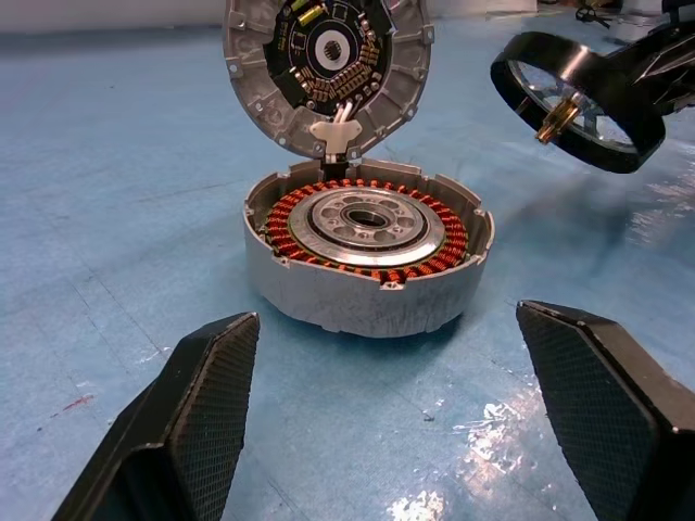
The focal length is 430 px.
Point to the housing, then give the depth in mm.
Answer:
(368,255), 139 mm

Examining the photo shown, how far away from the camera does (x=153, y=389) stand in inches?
2.78

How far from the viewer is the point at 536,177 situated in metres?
0.258

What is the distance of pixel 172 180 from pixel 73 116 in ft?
0.371

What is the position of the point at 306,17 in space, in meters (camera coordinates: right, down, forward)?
(-0.016, -0.094, 0.162)

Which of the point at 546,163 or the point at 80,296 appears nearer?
the point at 80,296

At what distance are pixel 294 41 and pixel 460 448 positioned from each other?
0.154m

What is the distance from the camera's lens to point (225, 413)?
0.270 ft

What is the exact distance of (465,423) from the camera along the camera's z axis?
125 millimetres

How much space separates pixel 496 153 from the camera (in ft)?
0.925

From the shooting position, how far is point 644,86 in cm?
18.2

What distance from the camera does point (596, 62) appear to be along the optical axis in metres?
0.163

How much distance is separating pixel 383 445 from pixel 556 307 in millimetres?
59

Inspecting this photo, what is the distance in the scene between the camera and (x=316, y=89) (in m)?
0.175

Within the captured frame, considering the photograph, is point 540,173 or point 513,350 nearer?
point 513,350

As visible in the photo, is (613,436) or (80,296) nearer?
(613,436)

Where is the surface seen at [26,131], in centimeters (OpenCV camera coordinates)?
(-19.0, -7.9, 25.1)

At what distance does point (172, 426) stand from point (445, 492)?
77 mm
